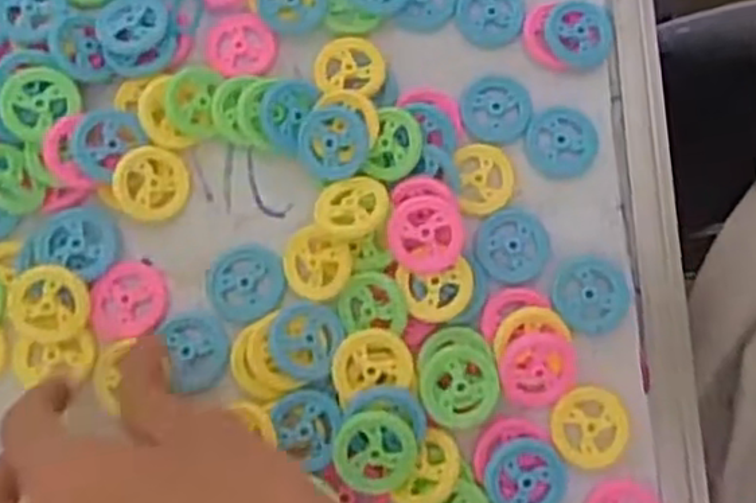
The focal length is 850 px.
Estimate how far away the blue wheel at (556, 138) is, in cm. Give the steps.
Edge pixels: (523, 143), (598, 143)
Physical span ≈ 3.1 cm
Span in the image = 598 − 523 = 75 px
Depth = focal length × physical span / span in the image = 850 × 3.1 / 75 = 35.1 cm
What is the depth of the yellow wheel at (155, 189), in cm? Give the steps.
Edge pixels: (110, 184), (191, 184)
Physical span ≈ 3.2 cm
Span in the image = 191 − 110 = 81 px
Depth = focal length × physical span / span in the image = 850 × 3.2 / 81 = 33.6 cm
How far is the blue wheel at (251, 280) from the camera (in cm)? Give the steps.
Edge pixels: (243, 245), (243, 326)
Physical span ≈ 3.2 cm
Span in the image = 326 − 245 = 81 px
Depth = focal length × physical span / span in the image = 850 × 3.2 / 81 = 33.6 cm
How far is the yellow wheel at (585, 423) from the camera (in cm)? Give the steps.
Edge pixels: (589, 384), (589, 473)
Physical span ≈ 3.4 cm
Span in the image = 473 − 384 = 89 px
Depth = focal length × physical span / span in the image = 850 × 3.4 / 89 = 32.5 cm
